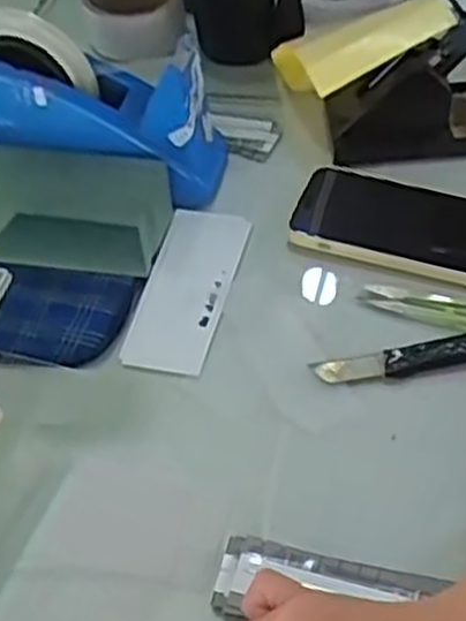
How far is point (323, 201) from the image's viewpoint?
2.050 ft

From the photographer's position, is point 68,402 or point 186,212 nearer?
point 68,402

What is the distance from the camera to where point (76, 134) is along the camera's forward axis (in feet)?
2.07

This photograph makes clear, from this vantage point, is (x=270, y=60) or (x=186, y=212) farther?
(x=270, y=60)

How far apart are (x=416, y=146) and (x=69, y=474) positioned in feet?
1.22

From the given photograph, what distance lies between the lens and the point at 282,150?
68.9 cm

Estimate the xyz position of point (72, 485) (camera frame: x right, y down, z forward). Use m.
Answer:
(-0.092, 0.101, 0.487)

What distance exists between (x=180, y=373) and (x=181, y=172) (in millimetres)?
165

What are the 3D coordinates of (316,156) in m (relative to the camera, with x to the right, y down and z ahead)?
(0.067, -0.120, 0.680)

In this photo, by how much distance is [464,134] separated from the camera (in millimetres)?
681

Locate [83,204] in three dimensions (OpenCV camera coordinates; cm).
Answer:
(-9.9, -6.9, 59.0)

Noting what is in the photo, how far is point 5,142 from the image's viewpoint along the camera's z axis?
63.9 cm

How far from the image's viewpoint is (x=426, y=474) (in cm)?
49.4

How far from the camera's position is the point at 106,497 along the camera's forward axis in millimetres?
482

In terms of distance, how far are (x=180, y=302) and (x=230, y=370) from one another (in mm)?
84

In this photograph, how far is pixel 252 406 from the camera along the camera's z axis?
52.0 cm

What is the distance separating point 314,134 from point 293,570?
374 millimetres

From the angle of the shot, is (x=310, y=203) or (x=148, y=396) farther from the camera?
(x=310, y=203)

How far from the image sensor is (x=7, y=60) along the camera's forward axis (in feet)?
2.02

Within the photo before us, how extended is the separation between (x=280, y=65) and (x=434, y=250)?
9.32 inches

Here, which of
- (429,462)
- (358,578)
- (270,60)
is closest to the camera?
(358,578)

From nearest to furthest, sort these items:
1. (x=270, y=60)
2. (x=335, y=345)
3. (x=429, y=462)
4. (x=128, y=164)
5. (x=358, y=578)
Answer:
(x=358, y=578)
(x=429, y=462)
(x=335, y=345)
(x=128, y=164)
(x=270, y=60)

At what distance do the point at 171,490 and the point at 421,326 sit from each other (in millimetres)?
201
